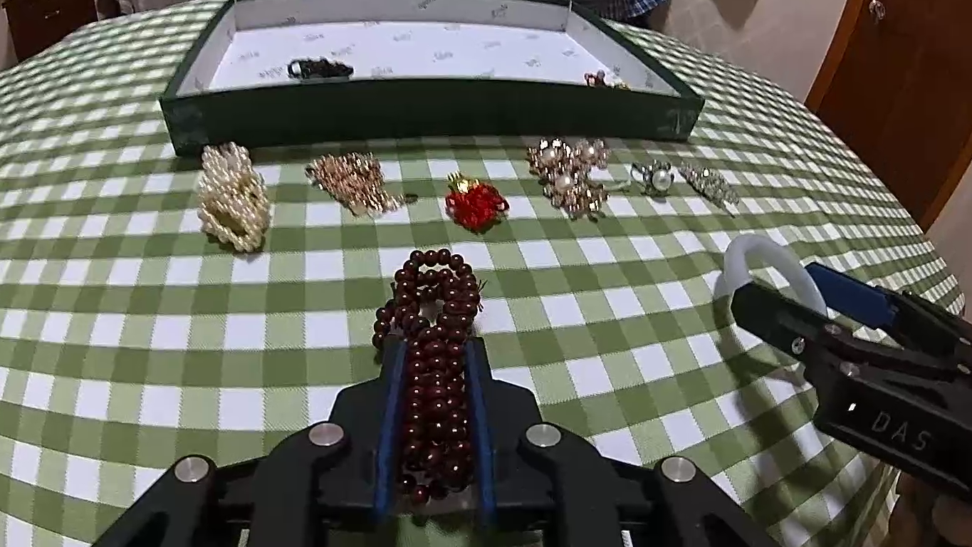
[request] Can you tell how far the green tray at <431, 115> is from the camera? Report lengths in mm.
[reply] roughly 220 millimetres
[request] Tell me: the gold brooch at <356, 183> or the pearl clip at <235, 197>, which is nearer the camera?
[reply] the pearl clip
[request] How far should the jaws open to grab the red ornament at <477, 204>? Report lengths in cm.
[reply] roughly 2.7 centimetres
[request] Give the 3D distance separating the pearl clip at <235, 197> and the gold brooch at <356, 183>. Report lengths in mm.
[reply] roughly 56 millimetres
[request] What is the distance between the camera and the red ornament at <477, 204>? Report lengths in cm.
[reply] roughly 18.3 centimetres
